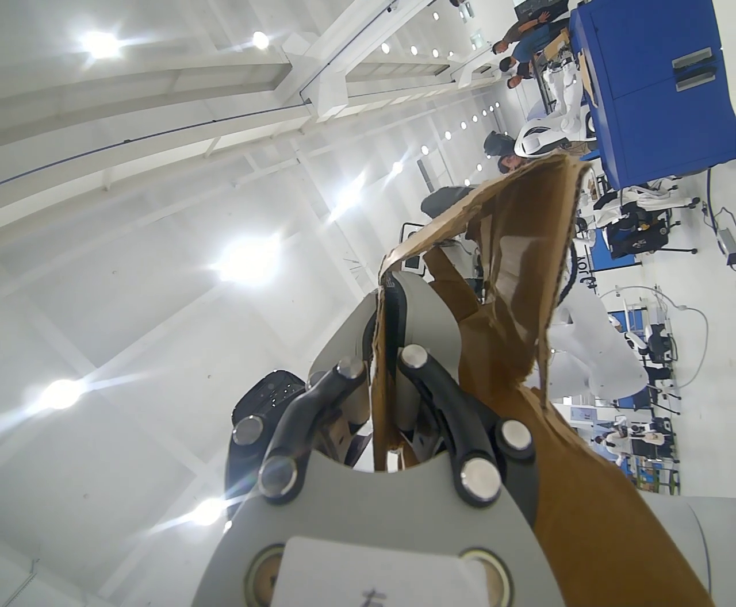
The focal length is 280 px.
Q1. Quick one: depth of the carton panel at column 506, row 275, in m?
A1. 0.136

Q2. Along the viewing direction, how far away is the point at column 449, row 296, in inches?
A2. 6.6

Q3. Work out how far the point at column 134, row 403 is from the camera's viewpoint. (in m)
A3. 2.819

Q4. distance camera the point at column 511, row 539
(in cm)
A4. 5.0

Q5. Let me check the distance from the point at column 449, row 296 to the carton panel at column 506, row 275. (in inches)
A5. 1.5

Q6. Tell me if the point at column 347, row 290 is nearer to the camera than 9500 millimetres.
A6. yes

